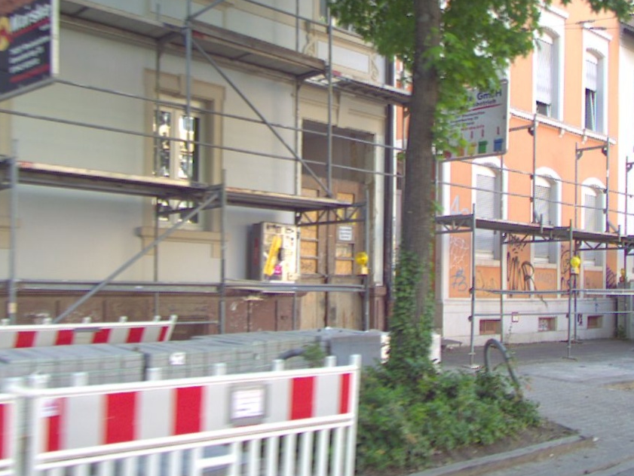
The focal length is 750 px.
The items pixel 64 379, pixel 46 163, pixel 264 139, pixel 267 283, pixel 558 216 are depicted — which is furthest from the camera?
pixel 558 216

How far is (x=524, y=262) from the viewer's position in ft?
55.5

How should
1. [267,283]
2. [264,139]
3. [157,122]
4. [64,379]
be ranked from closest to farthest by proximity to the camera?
1. [64,379]
2. [267,283]
3. [157,122]
4. [264,139]

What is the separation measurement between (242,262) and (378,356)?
470 cm

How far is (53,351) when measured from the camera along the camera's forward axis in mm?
6208

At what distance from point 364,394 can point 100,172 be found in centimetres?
375

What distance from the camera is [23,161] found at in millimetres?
7468

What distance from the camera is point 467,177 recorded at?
15.4 m

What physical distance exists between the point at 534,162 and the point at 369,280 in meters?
8.12

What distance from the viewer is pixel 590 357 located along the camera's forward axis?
1392 cm

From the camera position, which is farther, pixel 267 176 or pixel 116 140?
pixel 267 176

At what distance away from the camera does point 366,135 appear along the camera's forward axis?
13.9 meters

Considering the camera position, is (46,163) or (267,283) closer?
(46,163)

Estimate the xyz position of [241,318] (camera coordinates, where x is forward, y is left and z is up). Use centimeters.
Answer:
(1130, 115, -119)

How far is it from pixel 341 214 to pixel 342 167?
11.0 ft

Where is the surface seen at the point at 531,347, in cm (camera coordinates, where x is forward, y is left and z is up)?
(1531, -428, -213)

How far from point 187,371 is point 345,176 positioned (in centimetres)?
714

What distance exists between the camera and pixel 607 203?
1971 cm

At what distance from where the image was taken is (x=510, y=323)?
53.4 feet

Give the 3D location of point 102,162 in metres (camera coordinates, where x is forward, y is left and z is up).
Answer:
(9.82, 2.86, 0.96)

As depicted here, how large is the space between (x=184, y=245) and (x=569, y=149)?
1119 cm

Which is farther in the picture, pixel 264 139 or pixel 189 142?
pixel 264 139

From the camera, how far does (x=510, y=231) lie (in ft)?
54.3
